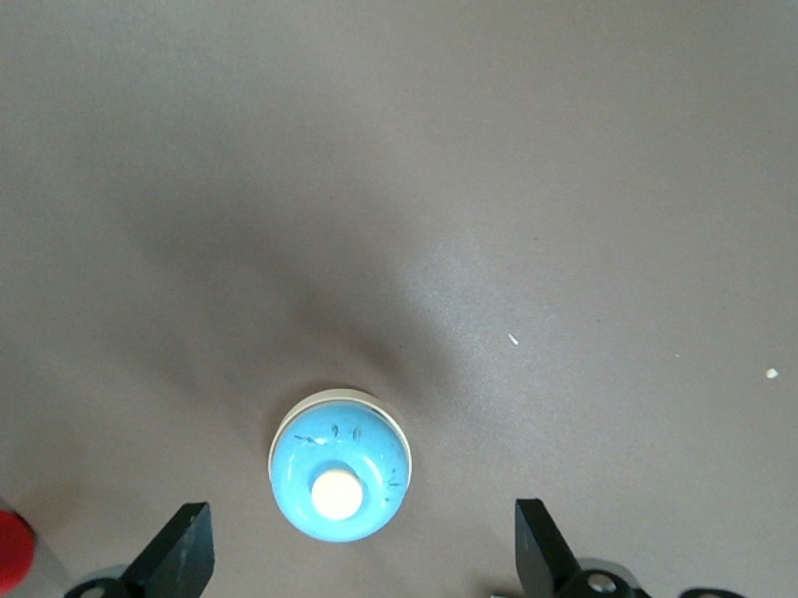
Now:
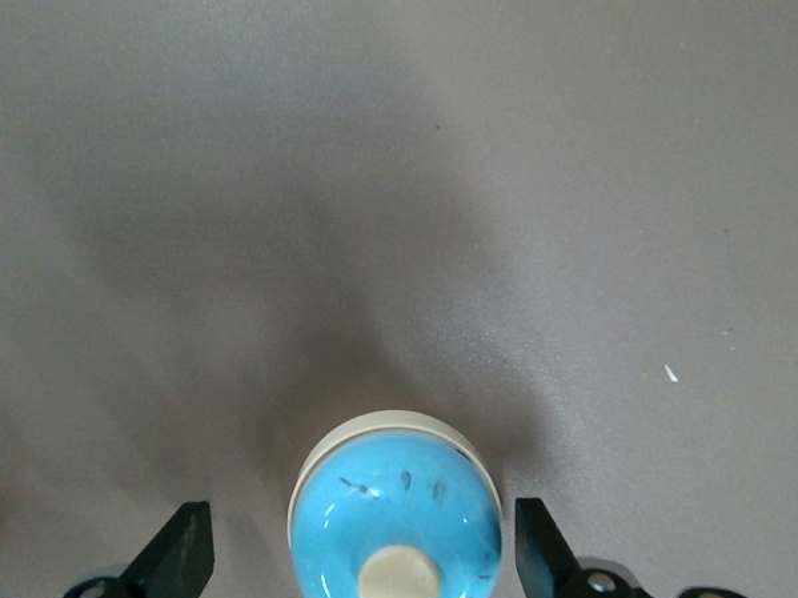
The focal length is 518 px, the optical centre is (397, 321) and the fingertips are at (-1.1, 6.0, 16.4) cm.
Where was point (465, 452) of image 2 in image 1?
[378, 409]
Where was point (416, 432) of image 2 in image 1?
[344, 401]
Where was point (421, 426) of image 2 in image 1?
[348, 397]
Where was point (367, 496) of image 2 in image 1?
[312, 444]
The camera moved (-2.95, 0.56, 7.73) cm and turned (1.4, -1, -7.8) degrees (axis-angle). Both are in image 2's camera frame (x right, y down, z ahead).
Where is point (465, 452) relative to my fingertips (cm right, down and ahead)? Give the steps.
Same point in image 1: (378, 409)
Lens distortion: small
Without the rotation = (378, 409) rotated by (-1.4, 1, 7.8) degrees = (374, 419)
Disparity in x = 374 − 465 = -91 px
Pixels from centre = 374 − 397 = -23 px
Depth = (focal length × move right − pixels from centre × move ahead) / disparity = (518 × (-2.95) − (-23) × 7.73) / (-91) = (-1528.1 − (-177.79)) / (-91) = -1350.31 / (-91) = 14.8 cm
Right of the camera = (x − centre x) × depth / focal length = (465 − 397) × 14.8 / 518 = 1.9 cm
Down from the camera = (y − centre y) × depth / focal length = (452 − 321) × 14.8 / 518 = 3.7 cm
Offset = (right, down, depth) − fingertips = (1.9, 3.7, 14.8) − (-1.1, 6.0, 16.4) = (3.0, -2.3, -1.6) cm
Between the fingers? no
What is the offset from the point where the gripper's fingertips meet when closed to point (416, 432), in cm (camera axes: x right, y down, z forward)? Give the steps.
Same point in image 1: (344, 401)
Lens distortion: small
Without the rotation = (344, 401) rotated by (-1.4, 1, 7.8) degrees = (342, 406)
Disparity in x = 342 − 416 = -74 px
Pixels from centre = 342 − 397 = -55 px
Depth = (focal length × move right − pixels from centre × move ahead) / disparity = (518 × (-2.95) − (-55) × 7.73) / (-74) = (-1528.1 − (-425.15)) / (-74) = -1102.95 / (-74) = 14.9 cm
Right of the camera = (x − centre x) × depth / focal length = (416 − 397) × 14.9 / 518 = 0.5 cm
Down from the camera = (y − centre y) × depth / focal length = (432 − 321) × 14.9 / 518 = 3.2 cm
Offset = (right, down, depth) − fingertips = (0.5, 3.2, 14.9) − (-1.1, 6.0, 16.4) = (1.6, -2.8, -1.5) cm
Between the fingers? no
